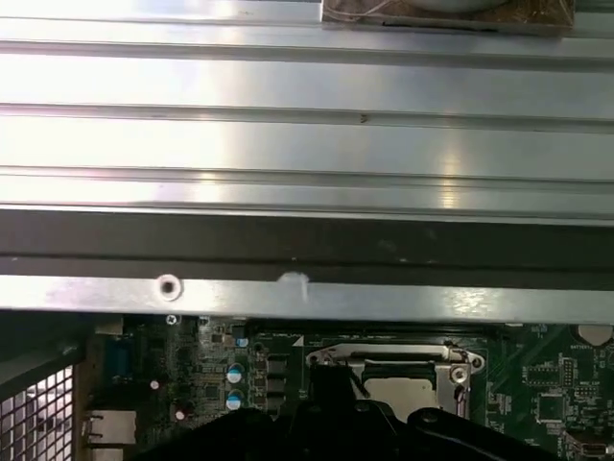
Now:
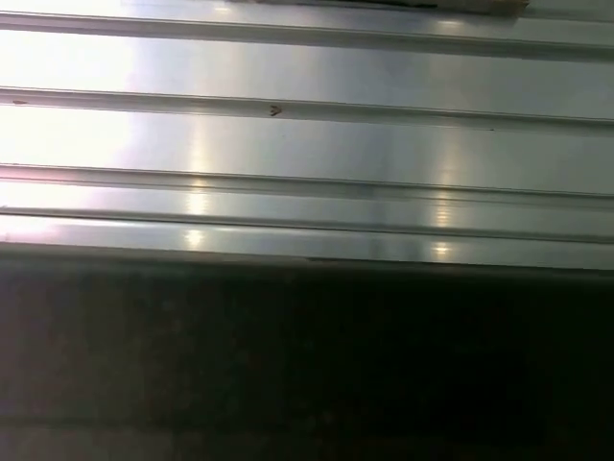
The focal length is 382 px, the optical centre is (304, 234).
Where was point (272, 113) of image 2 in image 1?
[362, 121]
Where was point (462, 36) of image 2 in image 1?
[517, 54]
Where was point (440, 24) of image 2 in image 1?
[500, 45]
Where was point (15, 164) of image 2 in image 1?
[162, 166]
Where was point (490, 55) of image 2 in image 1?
[538, 70]
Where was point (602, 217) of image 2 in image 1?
out of view
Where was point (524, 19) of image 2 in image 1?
[567, 39]
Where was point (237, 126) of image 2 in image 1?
[335, 132]
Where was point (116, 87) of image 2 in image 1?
[239, 102]
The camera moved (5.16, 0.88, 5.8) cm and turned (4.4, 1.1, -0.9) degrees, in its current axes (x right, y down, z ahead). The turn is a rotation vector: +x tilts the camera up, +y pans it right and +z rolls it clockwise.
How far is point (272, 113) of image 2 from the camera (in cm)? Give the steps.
Match in image 1: (362, 121)
Lens distortion: small
Without the rotation = (362, 121) rotated by (-4.4, -1.1, 0.9) degrees = (355, 153)
Shift in x = 355 - 272 = 83 px
Pixels from centre = 355 - 304 = 51 px
Depth = (focal length * move right - pixels from centre * move ahead) / shift = (382 * 5.16 - 51 * 5.8) / 83 = (1971.12 - 295.8) / 83 = 1675.32 / 83 = 20.2 cm
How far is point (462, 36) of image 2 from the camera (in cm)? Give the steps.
Match in image 1: (517, 54)
Lens distortion: small
Without the rotation = (517, 54) rotated by (-4.4, -1.1, 0.9) degrees = (503, 93)
Shift in y = 93 - 36 = 57 px
Pixels from centre = 93 - 234 = -141 px
Depth = (focal length * move down - pixels from centre * move ahead) / shift = (382 * 0.88 - (-141) * 5.8) / 57 = (336.16 - (-817.8)) / 57 = 1153.96 / 57 = 20.2 cm
